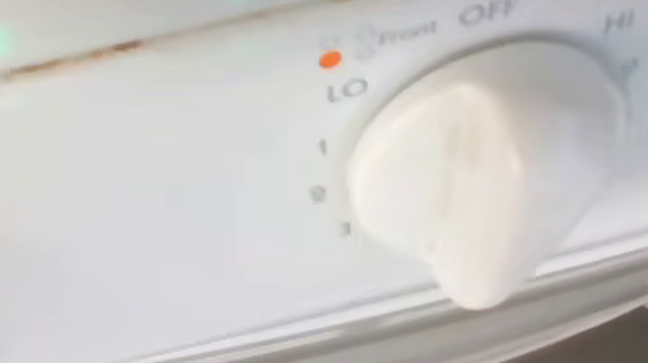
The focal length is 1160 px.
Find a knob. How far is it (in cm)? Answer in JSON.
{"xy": [478, 168], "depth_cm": 18.6}
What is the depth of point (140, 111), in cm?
18.1
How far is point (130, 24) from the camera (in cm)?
16.7
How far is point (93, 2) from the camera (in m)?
0.163
